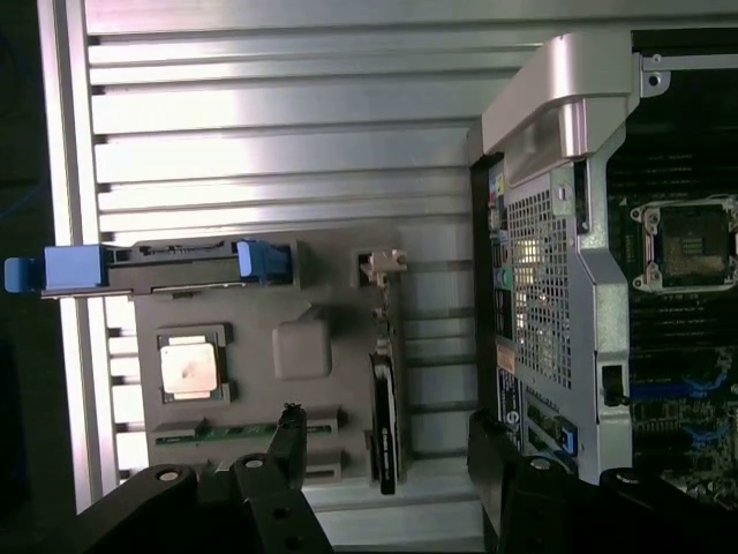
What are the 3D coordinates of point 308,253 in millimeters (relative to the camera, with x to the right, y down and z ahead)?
(-49, -24, 373)

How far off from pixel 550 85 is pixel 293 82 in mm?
226

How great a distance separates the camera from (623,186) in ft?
1.20

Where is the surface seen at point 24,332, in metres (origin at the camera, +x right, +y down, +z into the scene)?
(-0.903, 0.133, 1.182)

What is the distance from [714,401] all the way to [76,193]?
55.5 cm

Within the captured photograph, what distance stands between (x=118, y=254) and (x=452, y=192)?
0.846 feet

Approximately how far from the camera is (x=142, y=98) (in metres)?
0.37

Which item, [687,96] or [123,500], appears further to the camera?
[687,96]

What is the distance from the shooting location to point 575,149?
22.1 cm

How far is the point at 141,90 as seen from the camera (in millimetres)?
371

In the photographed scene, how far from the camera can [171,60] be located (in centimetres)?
37.0

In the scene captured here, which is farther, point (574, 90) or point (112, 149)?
point (112, 149)

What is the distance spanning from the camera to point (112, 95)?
0.37 m

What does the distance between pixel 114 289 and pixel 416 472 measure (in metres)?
0.28

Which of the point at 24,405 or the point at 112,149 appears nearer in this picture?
the point at 112,149

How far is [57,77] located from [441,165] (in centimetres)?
32.3

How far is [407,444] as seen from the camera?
380 mm

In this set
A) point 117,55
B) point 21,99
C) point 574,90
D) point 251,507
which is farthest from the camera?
point 21,99

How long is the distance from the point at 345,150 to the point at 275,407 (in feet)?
0.72

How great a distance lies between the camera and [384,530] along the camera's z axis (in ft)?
1.27

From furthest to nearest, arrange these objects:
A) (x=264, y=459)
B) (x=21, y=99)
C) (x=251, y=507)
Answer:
(x=21, y=99) → (x=264, y=459) → (x=251, y=507)

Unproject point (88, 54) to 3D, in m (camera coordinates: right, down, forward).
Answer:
(-0.230, -0.187, 0.369)

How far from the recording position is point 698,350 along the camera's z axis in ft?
1.21
